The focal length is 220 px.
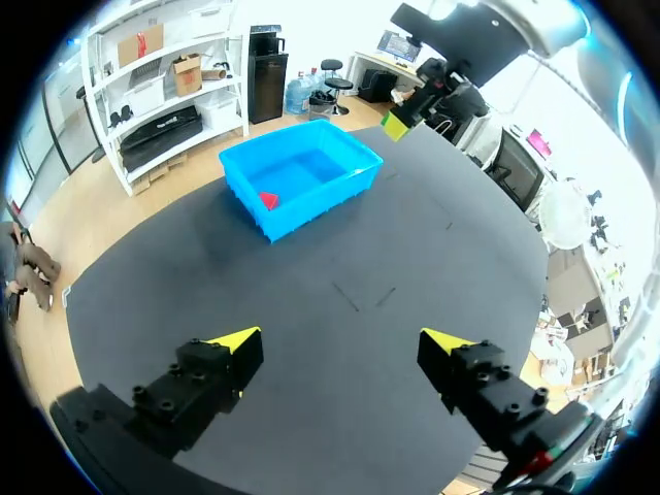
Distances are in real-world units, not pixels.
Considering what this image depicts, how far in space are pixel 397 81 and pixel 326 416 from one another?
3.192 meters

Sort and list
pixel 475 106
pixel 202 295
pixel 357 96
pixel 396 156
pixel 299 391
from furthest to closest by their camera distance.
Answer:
pixel 357 96 → pixel 475 106 → pixel 396 156 → pixel 202 295 → pixel 299 391

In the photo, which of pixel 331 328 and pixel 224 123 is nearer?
pixel 331 328

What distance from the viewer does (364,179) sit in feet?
1.167

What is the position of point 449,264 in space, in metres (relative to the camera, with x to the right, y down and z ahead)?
(0.194, 0.022, 0.352)

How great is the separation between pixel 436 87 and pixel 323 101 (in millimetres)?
1901

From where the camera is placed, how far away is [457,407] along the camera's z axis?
2.34 inches

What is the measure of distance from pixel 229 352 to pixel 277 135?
0.366 m

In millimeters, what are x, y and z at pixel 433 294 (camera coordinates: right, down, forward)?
(147, 66, 315)

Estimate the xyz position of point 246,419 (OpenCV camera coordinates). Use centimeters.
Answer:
(-10.7, 19.1, 17.7)

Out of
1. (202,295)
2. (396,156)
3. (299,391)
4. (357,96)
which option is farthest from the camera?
(357,96)

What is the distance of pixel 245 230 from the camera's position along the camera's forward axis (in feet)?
1.004

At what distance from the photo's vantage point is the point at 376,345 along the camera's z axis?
261 mm

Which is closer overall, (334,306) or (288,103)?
(334,306)

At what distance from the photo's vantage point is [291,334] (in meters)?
0.246

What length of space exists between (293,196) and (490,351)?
34.4 cm

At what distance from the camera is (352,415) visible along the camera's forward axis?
20.9 cm

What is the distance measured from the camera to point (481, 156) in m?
2.179

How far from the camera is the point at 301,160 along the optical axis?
0.401m

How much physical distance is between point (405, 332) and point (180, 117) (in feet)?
6.334

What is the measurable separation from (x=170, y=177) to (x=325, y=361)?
1.689m

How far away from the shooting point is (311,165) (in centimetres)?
39.9

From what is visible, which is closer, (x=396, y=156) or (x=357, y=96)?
(x=396, y=156)
